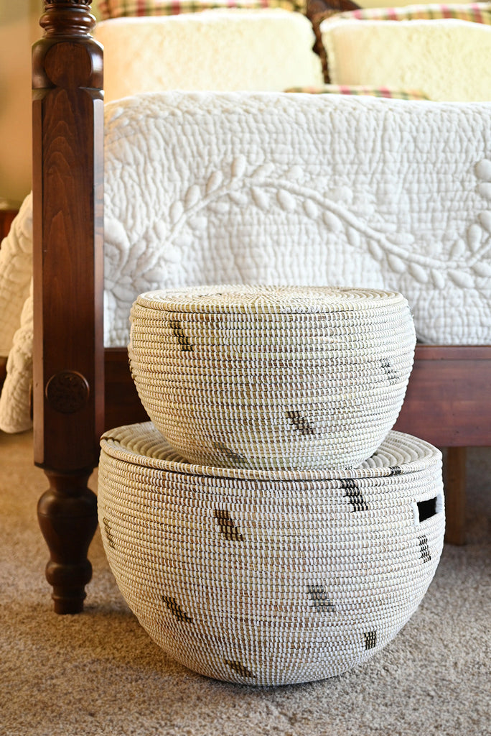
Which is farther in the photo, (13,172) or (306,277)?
(13,172)

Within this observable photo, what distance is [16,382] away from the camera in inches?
47.4

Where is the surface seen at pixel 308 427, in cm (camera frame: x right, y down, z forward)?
(7, 7, 87)

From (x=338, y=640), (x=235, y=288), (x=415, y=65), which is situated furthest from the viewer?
(x=415, y=65)

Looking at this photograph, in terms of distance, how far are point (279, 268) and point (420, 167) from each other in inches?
10.6

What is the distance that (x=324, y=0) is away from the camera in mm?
2680

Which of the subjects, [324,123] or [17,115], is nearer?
[324,123]

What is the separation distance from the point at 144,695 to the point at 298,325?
48 centimetres

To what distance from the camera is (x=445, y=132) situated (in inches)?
47.0

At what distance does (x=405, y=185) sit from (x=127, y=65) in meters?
1.23

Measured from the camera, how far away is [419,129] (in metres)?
1.19

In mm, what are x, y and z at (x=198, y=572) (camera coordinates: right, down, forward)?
(-53, 230, 869)

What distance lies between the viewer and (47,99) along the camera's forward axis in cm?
107

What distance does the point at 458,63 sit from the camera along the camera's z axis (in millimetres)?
2180

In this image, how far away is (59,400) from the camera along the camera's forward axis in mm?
1104

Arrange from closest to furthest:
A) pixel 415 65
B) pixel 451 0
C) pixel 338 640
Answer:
pixel 338 640 → pixel 415 65 → pixel 451 0

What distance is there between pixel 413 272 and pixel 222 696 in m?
0.67

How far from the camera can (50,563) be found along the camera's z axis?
1166mm

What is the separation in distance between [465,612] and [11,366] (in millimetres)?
801

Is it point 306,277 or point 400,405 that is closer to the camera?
point 400,405

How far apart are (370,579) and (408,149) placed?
0.67 m

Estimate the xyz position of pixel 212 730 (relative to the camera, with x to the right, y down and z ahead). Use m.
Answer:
(-0.04, 0.40, 0.86)

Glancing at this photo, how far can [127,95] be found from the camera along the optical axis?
83.2 inches
